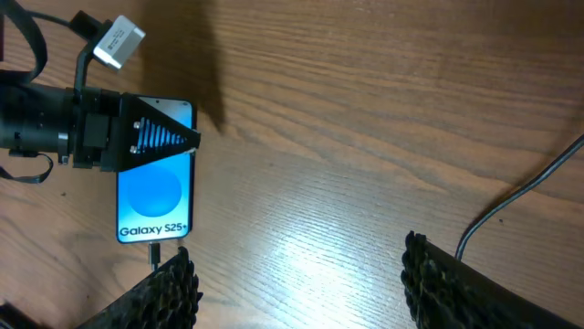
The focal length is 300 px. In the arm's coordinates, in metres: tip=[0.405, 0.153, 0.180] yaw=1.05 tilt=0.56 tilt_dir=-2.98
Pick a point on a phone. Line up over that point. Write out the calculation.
Phone: at (155, 185)
Where the gripper would land: (366, 201)
Gap right in the picture ≈ -0.208 m
Gap up in the picture ≈ 0.010 m
Picture right, in the arm's axes = (cos(yaw), sin(yaw)) = (cos(1.05), sin(1.05)) = (0.498, 0.867)
Picture up, in the arm's axes = (-sin(yaw), cos(yaw)) = (-0.867, 0.498)
Move = gap right · picture right + gap up · picture up = -0.208 · (0.498, 0.867) + 0.010 · (-0.867, 0.498) = (-0.112, -0.175) m
Target = tip + move = (0.405, 0.153) + (-0.112, -0.175) = (0.293, -0.022) m
Distance to move = √((-0.112)² + (-0.175)²) = 0.208 m
Lined up to begin with (within 0.02 m)? 0.208 ≥ 0.02, so no
